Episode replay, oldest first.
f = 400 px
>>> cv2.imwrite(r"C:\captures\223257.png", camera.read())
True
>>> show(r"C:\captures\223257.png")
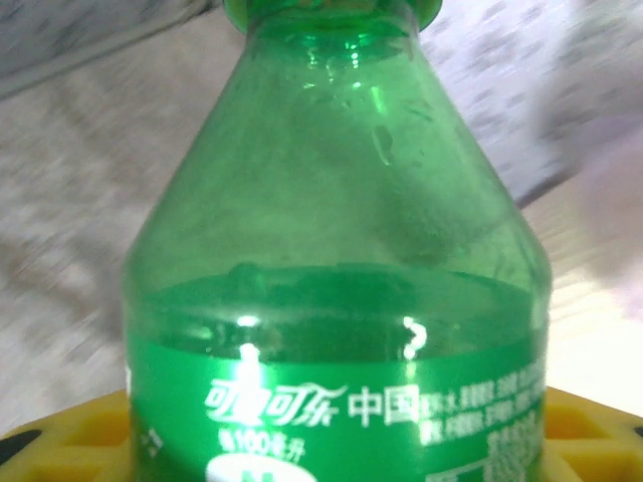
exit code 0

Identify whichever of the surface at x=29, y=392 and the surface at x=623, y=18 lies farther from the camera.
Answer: The surface at x=623, y=18.
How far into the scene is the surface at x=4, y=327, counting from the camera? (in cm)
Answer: 23.5 cm.
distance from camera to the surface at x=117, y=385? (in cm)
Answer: 25.1 cm.
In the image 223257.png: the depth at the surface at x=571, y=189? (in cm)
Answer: 30.7 cm.
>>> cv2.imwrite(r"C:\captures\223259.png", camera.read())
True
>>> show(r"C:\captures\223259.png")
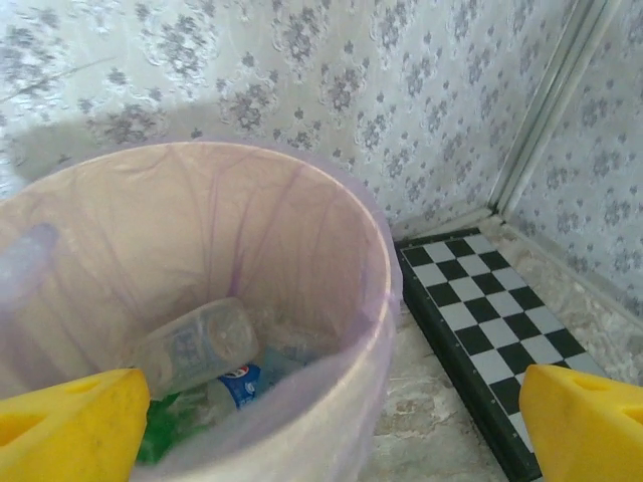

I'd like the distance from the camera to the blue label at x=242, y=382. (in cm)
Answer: 36.9 cm.
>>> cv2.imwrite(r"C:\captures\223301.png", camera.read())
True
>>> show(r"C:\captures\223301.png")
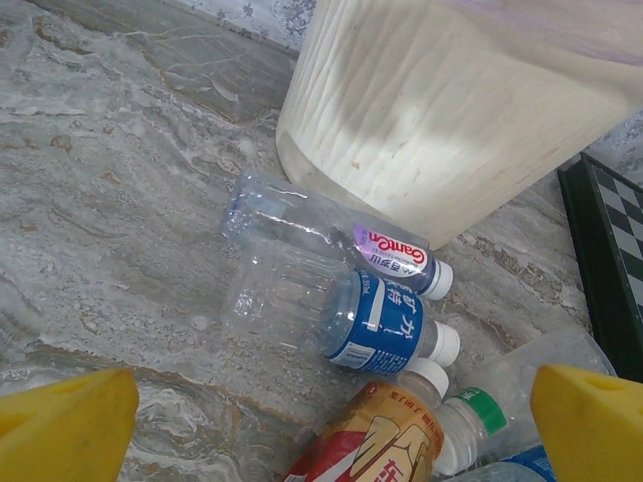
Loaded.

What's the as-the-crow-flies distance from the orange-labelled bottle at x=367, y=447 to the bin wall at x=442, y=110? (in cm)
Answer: 19.0 cm.
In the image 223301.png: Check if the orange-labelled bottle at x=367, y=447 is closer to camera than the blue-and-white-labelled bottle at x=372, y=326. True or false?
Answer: True.
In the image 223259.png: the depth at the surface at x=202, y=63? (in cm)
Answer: 35.0 cm.
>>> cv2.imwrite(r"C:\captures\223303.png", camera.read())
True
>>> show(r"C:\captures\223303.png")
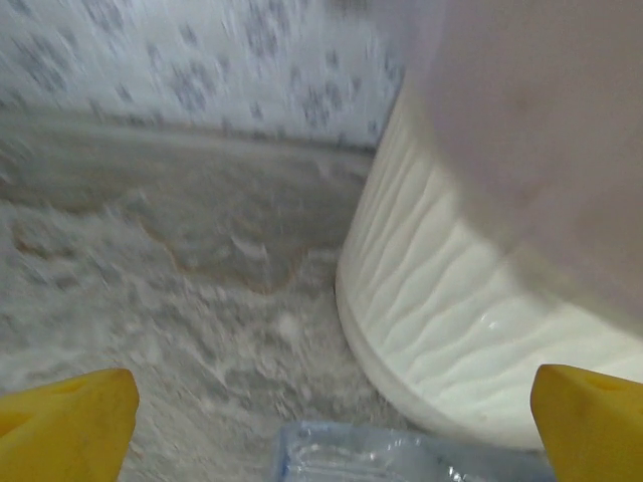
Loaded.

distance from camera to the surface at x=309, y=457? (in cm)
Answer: 23.9 cm.
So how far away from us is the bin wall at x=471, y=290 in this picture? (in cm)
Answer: 13.9 cm.
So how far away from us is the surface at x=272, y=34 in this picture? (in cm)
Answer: 31.1 cm.
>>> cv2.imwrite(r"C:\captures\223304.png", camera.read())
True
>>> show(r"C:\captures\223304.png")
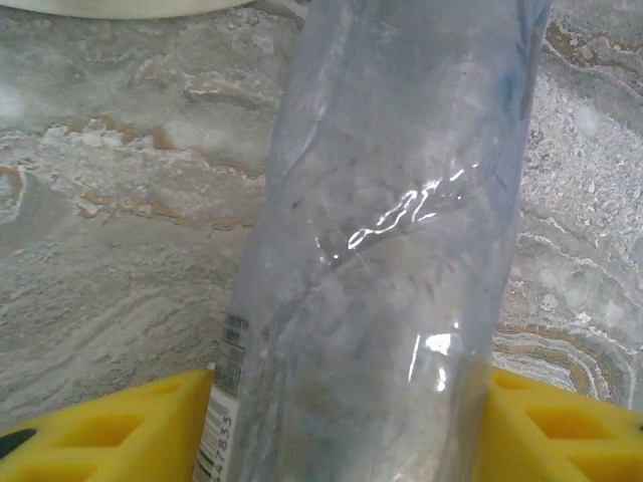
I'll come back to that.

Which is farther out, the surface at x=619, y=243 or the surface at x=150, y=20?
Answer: The surface at x=619, y=243.
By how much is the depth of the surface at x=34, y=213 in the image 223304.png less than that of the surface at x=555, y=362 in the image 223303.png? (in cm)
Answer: 3.9 cm.
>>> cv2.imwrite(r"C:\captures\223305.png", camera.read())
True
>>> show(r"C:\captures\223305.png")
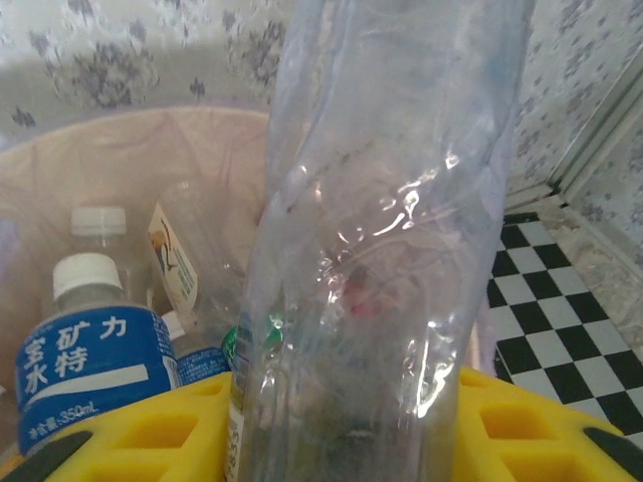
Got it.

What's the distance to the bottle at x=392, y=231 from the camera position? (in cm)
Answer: 6.5 cm.
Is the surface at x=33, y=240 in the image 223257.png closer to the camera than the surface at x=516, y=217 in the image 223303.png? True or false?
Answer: False.
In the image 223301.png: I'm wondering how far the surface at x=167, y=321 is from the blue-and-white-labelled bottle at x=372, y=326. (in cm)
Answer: 12.8 cm.
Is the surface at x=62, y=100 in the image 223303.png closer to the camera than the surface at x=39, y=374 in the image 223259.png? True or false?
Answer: False.
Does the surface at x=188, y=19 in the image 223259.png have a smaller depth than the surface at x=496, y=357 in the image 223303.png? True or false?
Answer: False.
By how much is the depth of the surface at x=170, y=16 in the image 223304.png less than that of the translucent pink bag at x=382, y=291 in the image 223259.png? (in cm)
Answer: 12.1 cm.
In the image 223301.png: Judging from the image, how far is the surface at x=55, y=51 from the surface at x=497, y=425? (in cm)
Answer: 44.3 cm.
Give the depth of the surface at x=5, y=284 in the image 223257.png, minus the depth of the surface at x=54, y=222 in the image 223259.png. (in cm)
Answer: -4.5 cm.
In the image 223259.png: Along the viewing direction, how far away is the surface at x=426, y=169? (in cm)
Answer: 63.8 cm.
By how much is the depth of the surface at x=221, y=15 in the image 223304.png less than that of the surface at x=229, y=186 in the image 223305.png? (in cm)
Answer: 17.2 cm.
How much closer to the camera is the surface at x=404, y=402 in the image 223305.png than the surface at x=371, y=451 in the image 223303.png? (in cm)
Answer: 18.7 cm.
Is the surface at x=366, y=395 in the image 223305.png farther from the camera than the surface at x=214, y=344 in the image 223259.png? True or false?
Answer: False.
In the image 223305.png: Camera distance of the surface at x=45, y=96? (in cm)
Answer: 25.7 cm.
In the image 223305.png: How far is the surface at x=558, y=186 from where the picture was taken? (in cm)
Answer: 71.2 cm.
